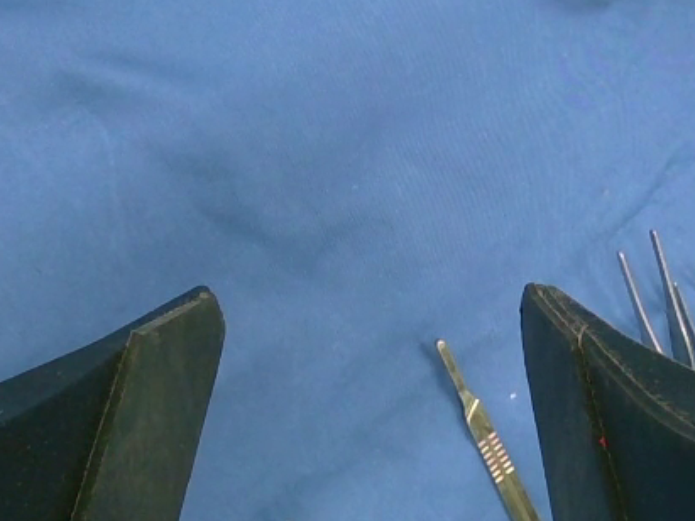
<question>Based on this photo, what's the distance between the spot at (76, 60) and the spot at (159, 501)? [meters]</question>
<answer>roughly 0.155 m</answer>
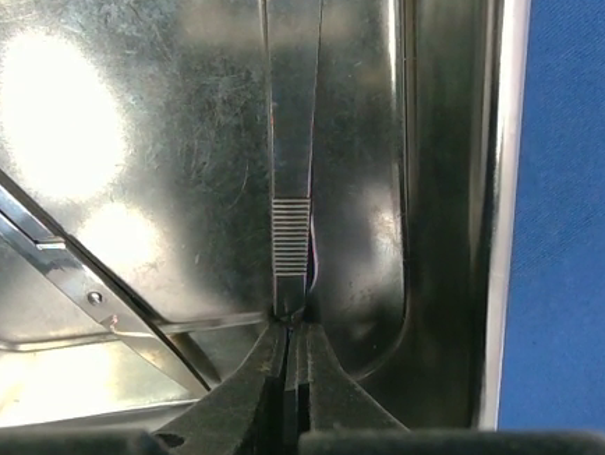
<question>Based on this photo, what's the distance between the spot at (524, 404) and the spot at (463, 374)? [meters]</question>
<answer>roughly 0.066 m</answer>
